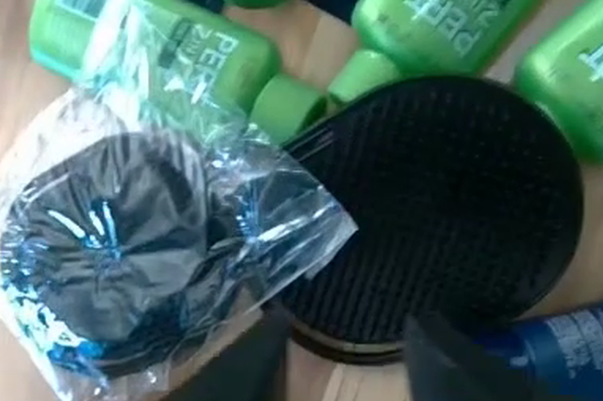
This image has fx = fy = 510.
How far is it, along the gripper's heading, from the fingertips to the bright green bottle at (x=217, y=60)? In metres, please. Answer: The bright green bottle at (x=217, y=60): 0.069m.
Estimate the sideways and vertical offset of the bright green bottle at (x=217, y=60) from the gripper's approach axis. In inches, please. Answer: It's 1.4in left and 2.3in up in the gripper's frame.
